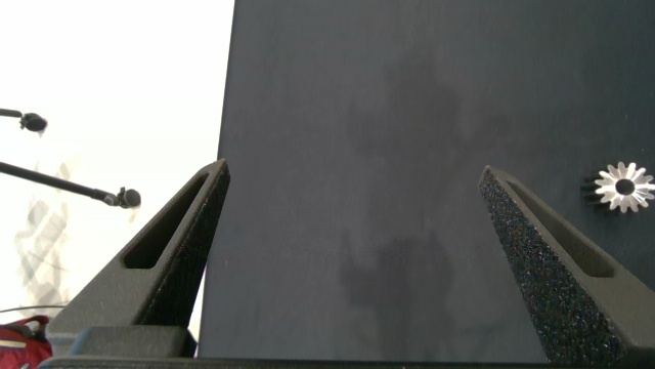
At what distance from the camera does pixel <332, 285> appear? Report lengths in mm. Answer: approximately 413 millimetres
200 millimetres: is pixel <604, 241> farther than that from the camera? Write 1 for yes and 0 for no. Answer: 1
Distance of pixel <604, 241> relative to pixel <425, 288>? Report lengths in mm. Answer: approximately 194 millimetres
How far from the camera would you say pixel <536, 116> is? Report lengths in mm. Answer: approximately 384 millimetres
what is distance of pixel <225, 142> to the camera
Report lengths in mm. Answer: approximately 477 millimetres
Where along the depth axis is pixel <425, 288>, counting from the camera? Report lengths in mm. Answer: approximately 388 millimetres
If you measured from the camera, would pixel <304, 174> or pixel <144, 309> be closer? Answer: pixel <144, 309>
